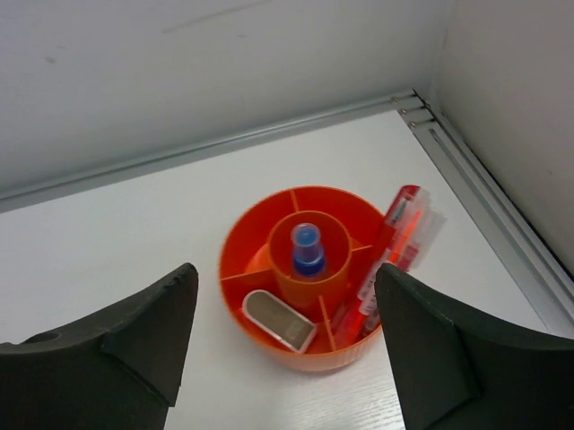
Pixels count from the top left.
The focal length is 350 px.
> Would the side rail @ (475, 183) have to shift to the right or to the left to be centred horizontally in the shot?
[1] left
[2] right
1
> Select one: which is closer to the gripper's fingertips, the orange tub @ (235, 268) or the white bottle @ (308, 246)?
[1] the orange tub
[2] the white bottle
2
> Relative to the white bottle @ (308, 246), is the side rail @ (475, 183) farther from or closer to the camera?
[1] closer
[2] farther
2
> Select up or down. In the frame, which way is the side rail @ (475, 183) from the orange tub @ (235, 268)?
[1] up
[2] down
1
